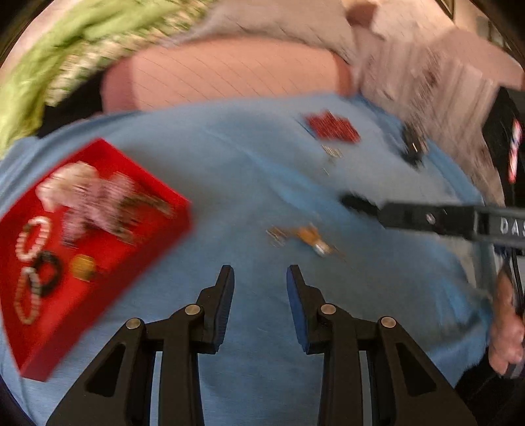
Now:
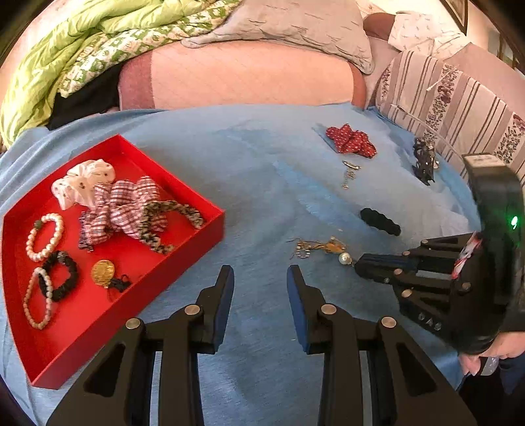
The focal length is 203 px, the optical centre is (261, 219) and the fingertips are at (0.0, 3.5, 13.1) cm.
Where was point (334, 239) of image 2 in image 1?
[310, 227]
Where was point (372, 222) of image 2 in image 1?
[353, 209]
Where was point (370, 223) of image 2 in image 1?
[351, 209]
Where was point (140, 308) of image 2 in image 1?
[113, 296]
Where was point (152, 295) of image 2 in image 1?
[124, 284]
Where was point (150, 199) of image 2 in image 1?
[125, 196]
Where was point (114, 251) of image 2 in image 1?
[93, 246]
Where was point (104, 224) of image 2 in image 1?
[85, 222]
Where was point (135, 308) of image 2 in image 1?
[109, 296]
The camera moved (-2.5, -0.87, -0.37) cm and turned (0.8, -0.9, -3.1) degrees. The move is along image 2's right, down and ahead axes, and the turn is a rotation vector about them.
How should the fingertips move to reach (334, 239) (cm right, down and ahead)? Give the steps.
Same point in image 1: (310, 227)
Lens distortion: too large to triangulate
Depth by eye ≈ 20.0 cm
Right of the camera ≈ 7.6 cm
Down from the camera ≈ 2.1 cm
From the fingertips = (right, down, depth) − fingertips = (7.6, 2.1, 20.0) − (0.0, 3.5, 13.1) = (7.6, -1.4, 6.9) cm
Would closing now pinch that exact spot? no
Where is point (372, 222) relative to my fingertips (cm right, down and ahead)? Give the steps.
Same point in image 1: (353, 209)
Lens distortion: too large to triangulate
Depth by eye ≈ 19.6 cm
Right of the camera ≈ 12.0 cm
Down from the camera ≈ 0.4 cm
From the fingertips = (right, down, depth) − fingertips = (12.0, 0.4, 19.6) − (0.0, 3.5, 13.1) = (12.0, -3.1, 6.5) cm
Would closing now pinch that exact spot? no
